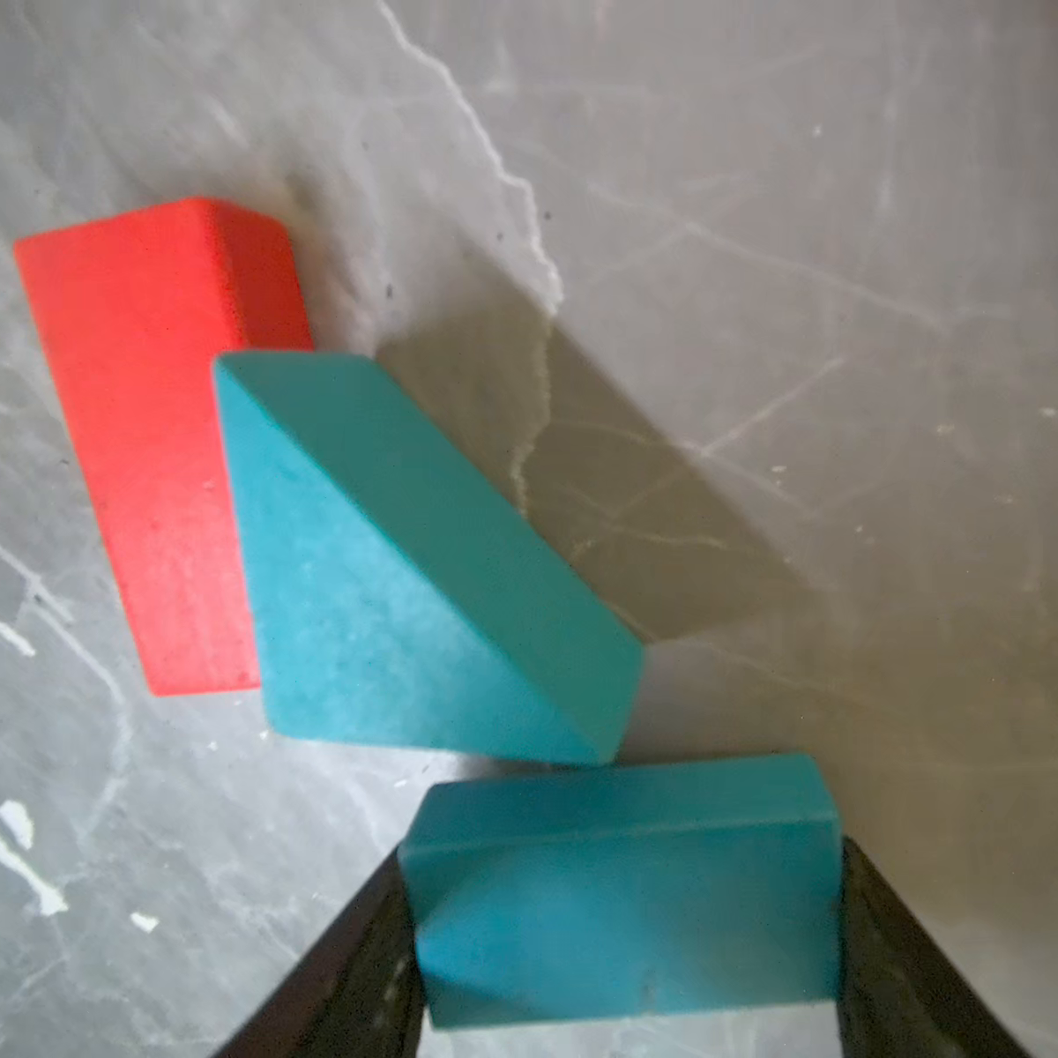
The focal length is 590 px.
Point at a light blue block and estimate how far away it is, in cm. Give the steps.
Position in the image: (613, 890)
Edges: (413, 908), (840, 875)
Apparent span = √((840 − 413)² + (908 − 875)²) = 428 px
Physical span ≈ 5.6 cm
Distance from the camera = focal length × physical span ÷ apparent span = 590 × 5.6 ÷ 428 = 7.7 cm
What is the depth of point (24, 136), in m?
0.089
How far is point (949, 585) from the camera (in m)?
0.084
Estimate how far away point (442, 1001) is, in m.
0.081
